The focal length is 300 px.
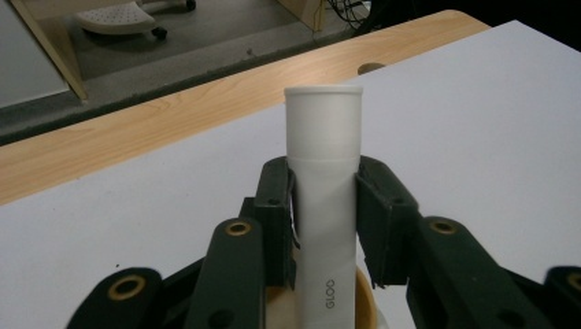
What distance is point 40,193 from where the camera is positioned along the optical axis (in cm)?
24.1

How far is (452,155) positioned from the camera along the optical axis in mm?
278

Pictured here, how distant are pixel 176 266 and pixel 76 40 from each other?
1815 millimetres

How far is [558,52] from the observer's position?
0.39 m

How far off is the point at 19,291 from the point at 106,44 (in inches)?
65.76

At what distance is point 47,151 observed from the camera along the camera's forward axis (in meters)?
0.29

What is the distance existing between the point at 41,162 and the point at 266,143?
0.22 m

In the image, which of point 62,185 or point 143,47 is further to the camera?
point 143,47

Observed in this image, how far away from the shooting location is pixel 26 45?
100.9 centimetres

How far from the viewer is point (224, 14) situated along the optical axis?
67.86 inches

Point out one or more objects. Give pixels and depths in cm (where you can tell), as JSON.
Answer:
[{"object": "white glue stick tube", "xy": [322, 137]}, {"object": "small wooden cup", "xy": [366, 303], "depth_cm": 12.3}]

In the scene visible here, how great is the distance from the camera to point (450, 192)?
253mm

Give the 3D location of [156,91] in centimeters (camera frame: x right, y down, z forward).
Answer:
(-58.7, -32.2, 129.8)

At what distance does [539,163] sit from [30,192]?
1.526ft

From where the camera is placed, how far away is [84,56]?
1437mm

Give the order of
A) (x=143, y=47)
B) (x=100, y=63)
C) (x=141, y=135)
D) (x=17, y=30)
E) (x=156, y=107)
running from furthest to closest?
1. (x=143, y=47)
2. (x=100, y=63)
3. (x=17, y=30)
4. (x=156, y=107)
5. (x=141, y=135)

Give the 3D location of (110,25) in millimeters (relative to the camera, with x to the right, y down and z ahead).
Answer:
(-862, -665, 1407)

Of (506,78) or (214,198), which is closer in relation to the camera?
(214,198)
